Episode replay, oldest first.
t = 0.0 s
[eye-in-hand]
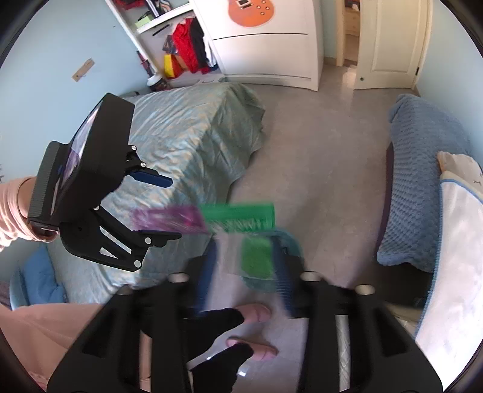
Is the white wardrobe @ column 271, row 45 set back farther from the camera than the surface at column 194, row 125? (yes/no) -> yes
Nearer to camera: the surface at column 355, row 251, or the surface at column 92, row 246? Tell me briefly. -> The surface at column 92, row 246 is nearer the lens.
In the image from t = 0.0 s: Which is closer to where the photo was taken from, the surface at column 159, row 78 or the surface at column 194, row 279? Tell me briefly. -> The surface at column 194, row 279 is nearer the lens.
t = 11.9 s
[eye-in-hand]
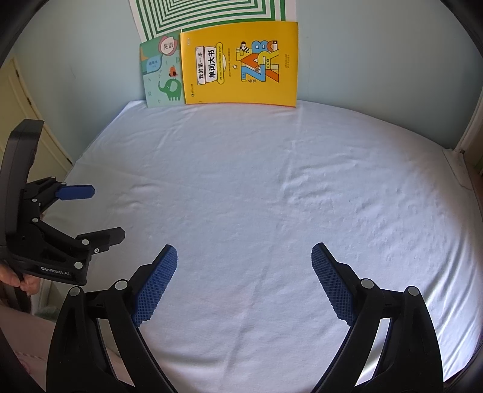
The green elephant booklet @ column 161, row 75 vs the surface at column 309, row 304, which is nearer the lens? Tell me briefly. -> I'd say the surface at column 309, row 304.
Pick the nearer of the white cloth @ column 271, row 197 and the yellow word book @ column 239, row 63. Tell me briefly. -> It's the white cloth.
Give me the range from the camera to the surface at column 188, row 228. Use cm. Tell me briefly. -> Depth: 27.7 centimetres.
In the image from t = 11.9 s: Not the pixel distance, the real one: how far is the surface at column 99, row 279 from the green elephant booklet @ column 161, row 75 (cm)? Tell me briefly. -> Around 57.7 centimetres, point to point.
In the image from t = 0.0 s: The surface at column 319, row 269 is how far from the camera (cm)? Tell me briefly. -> The surface at column 319, row 269 sits about 77.8 centimetres away.
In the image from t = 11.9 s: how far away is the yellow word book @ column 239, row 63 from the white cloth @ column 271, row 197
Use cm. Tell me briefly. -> approx 36.0 centimetres
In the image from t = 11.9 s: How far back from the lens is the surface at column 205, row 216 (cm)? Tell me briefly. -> I'd say 28.5 centimetres.
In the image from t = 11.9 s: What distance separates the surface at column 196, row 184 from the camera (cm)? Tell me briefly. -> The depth is 32.1 centimetres.
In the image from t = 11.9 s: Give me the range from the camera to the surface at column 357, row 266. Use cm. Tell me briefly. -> 21.5 centimetres or so.
